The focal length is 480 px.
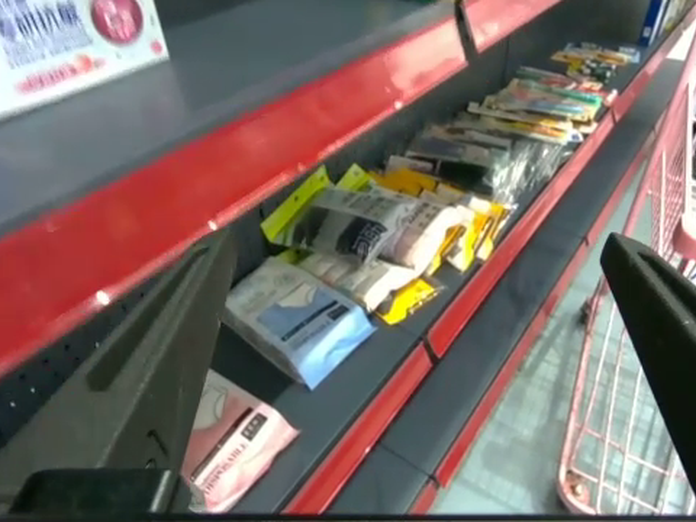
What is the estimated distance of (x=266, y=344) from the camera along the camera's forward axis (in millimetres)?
614

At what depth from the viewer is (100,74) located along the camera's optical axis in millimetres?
279

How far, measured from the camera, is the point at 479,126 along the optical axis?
98.8cm

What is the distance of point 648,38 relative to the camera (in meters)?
1.291

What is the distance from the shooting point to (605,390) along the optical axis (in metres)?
1.098

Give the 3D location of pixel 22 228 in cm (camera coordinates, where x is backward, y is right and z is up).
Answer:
(-19.1, -12.2, 1.2)

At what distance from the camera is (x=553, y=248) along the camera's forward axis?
1272 mm

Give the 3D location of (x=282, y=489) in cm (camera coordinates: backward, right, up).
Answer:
(-51.9, -7.0, -24.7)

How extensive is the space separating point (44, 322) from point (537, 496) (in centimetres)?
103.3

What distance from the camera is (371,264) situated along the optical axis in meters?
0.699

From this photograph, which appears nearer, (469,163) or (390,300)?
(390,300)

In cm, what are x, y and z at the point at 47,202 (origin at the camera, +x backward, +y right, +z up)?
(-19.5, -11.5, 2.3)

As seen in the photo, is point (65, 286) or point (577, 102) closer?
point (65, 286)

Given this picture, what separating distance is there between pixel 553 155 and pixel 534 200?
128mm

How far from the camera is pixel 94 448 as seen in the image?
0.243ft

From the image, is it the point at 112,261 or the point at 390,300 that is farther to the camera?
the point at 390,300

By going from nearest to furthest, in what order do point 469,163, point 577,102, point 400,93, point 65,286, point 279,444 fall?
point 65,286, point 400,93, point 279,444, point 469,163, point 577,102

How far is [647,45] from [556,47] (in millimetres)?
253

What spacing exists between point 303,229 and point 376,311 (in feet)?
0.605

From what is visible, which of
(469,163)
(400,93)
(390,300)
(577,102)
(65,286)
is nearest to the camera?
(65,286)

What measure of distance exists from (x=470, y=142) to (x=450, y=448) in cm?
60.3

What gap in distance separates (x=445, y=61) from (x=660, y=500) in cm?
101.1

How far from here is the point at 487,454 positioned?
102.6 centimetres
